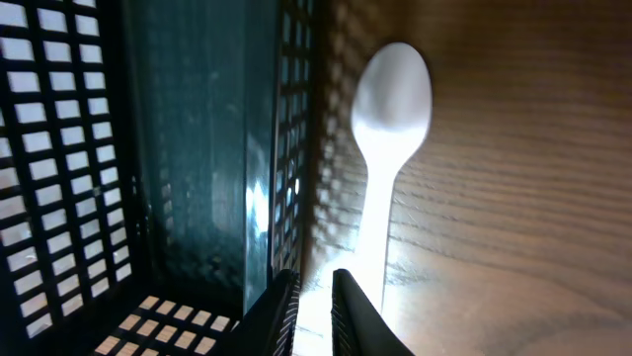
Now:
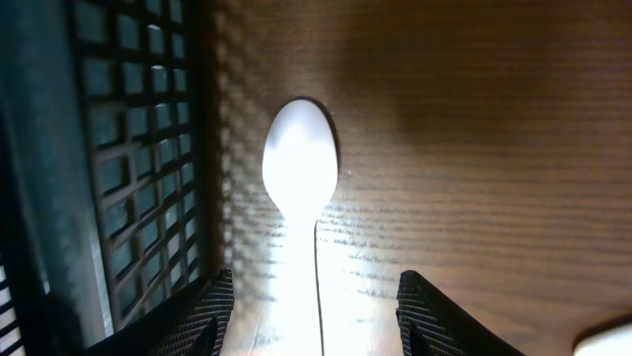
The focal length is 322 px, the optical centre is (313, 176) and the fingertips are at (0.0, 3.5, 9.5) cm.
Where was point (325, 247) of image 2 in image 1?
[401, 200]
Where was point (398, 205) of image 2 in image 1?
[485, 163]
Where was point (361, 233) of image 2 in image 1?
[441, 189]
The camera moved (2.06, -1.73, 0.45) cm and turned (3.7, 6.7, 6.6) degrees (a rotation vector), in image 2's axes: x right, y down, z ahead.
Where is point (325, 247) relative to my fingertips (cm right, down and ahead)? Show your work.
In image 1: (401, 200)
Lens distortion: small
Without the rotation = (401, 200) rotated by (-3.7, -6.7, -6.6) degrees = (365, 212)
Disparity in x = 365 − 325 = 40 px
Pixels from centre = 365 − 313 = 52 px
Depth = (focal length × move right − pixels from centre × move ahead) / disparity = (322 × 2.06 − 52 × 0.45) / 40 = (663.32 − 23.4) / 40 = 639.92 / 40 = 16.0 cm
Right of the camera = (x − centre x) × depth / focal length = (325 − 313) × 16.0 / 322 = 0.6 cm
Down from the camera = (y − centre y) × depth / focal length = (247 − 176) × 16.0 / 322 = 3.5 cm
Offset = (right, down, depth) − fingertips = (0.6, 3.5, 16.0) − (0.0, 3.5, 9.5) = (0.6, 0.0, 6.5) cm
Between the fingers? no
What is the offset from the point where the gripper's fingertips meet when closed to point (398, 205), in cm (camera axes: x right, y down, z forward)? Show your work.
In image 1: (485, 163)
Lens distortion: small
Without the rotation = (485, 163) rotated by (-3.7, -6.7, -6.6) degrees = (438, 167)
Disparity in x = 438 − 398 = 40 px
Pixels from centre = 438 − 313 = 125 px
Depth = (focal length × move right − pixels from centre × move ahead) / disparity = (322 × 2.06 − 125 × 0.45) / 40 = (663.32 − 56.25) / 40 = 607.07 / 40 = 15.2 cm
Right of the camera = (x − centre x) × depth / focal length = (398 − 313) × 15.2 / 322 = 4.0 cm
Down from the camera = (y − centre y) × depth / focal length = (205 − 176) × 15.2 / 322 = 1.4 cm
Offset = (right, down, depth) − fingertips = (4.0, 1.4, 15.2) − (0.0, 3.5, 9.5) = (4.0, -2.1, 5.7) cm
Between the fingers? no
